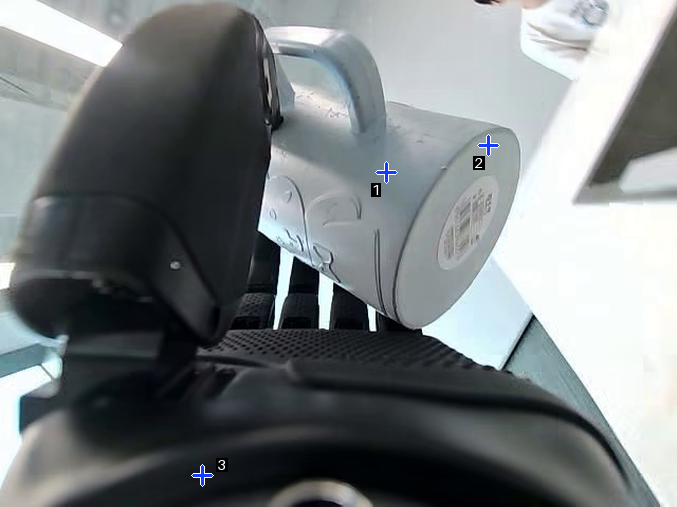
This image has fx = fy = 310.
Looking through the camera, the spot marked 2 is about 3.2 in away.
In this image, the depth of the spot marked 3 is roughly 1.5 in.
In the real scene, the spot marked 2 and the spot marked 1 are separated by 1.1 in, point to point.
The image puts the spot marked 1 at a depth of 3.1 in.
